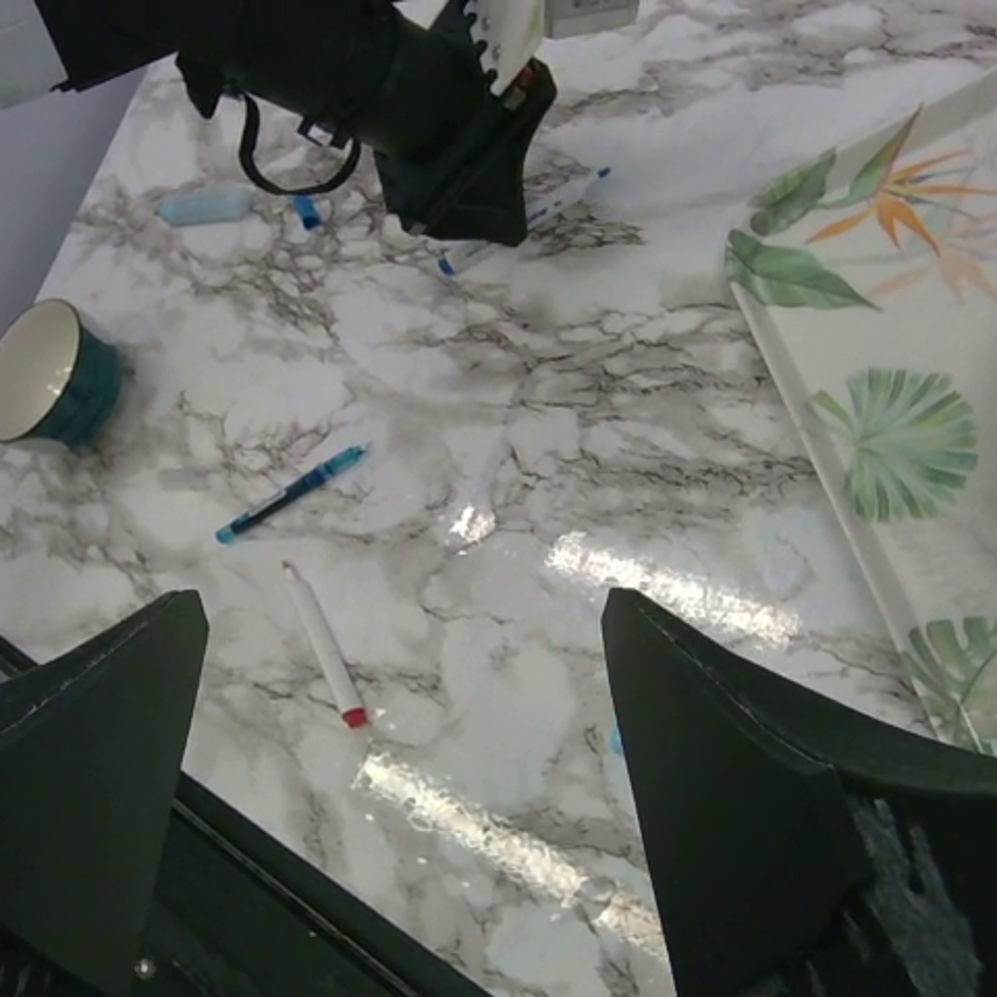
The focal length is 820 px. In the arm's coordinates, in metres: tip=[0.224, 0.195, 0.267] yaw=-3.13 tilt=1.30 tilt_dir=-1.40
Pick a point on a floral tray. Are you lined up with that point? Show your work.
Floral tray: at (885, 395)
Where the gripper would land if lowered straight down: (708, 739)
Error right in the picture ≈ 0.096 m
Error up in the picture ≈ 0.138 m
Picture right, in the arm's axes = (cos(yaw), sin(yaw)) = (cos(-3.13), sin(-3.13)) = (-1.000, -0.012)
Picture up, in the arm's axes = (-sin(yaw), cos(yaw)) = (0.012, -1.000)
Move = error right · picture right + error up · picture up = 0.096 · (-1.000, -0.012) + 0.138 · (0.012, -1.000) = (-0.094, -0.139) m
New position = tip + move = (0.224, 0.195) + (-0.094, -0.139) = (0.130, 0.056) m
Length of the move = √((-0.094)² + (-0.139)²) = 0.168 m
Lined up (within 0.02 m)? 0.168 ≥ 0.02, so no
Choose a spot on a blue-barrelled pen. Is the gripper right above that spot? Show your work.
Blue-barrelled pen: at (291, 493)
Where the gripper would land if lowered straight down: (708, 739)
Error right in the picture ≈ -0.228 m
Error up in the picture ≈ 0.160 m
Picture right, in the arm's axes = (cos(yaw), sin(yaw)) = (cos(-3.13), sin(-3.13)) = (-1.000, -0.012)
Picture up, in the arm's axes = (-sin(yaw), cos(yaw)) = (0.012, -1.000)
Move = error right · picture right + error up · picture up = -0.228 · (-1.000, -0.012) + 0.160 · (0.012, -1.000) = (0.230, -0.157) m
New position = tip + move = (0.224, 0.195) + (0.230, -0.157) = (0.454, 0.038) m
Length of the move = √(0.230² + (-0.157)²) = 0.278 m
Lined up (within 0.02 m)? 0.278 ≥ 0.02, so no
